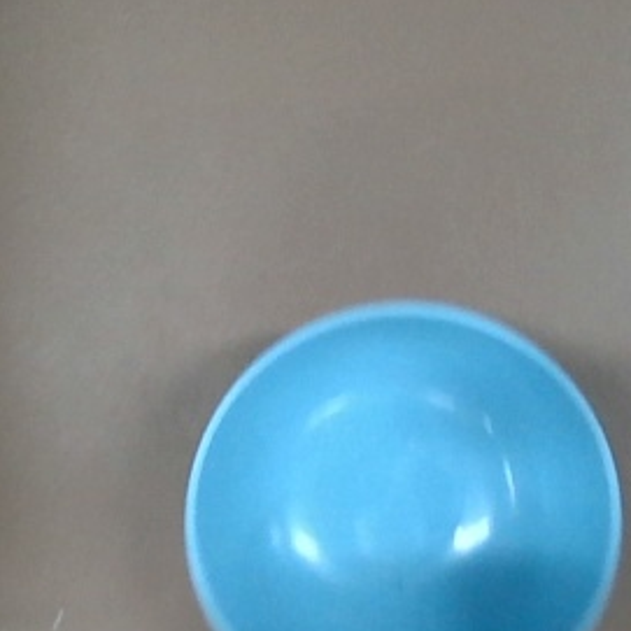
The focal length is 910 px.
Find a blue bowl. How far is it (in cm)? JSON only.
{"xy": [406, 501], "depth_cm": 32.1}
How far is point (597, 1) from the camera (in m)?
0.320
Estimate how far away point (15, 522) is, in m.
0.337
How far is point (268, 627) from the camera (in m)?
0.300
